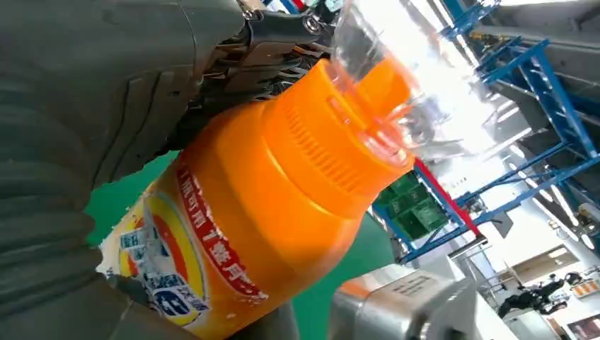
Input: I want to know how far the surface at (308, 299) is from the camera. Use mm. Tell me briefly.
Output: The surface at (308, 299) appears at a camera distance of 464 mm.
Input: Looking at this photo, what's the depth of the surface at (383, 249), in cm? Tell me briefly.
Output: Relative to the camera, the surface at (383, 249) sits at a depth of 84.3 cm.
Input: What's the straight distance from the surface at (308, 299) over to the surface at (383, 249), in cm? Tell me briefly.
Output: The distance separating the surface at (308, 299) and the surface at (383, 249) is roughly 43.7 cm.
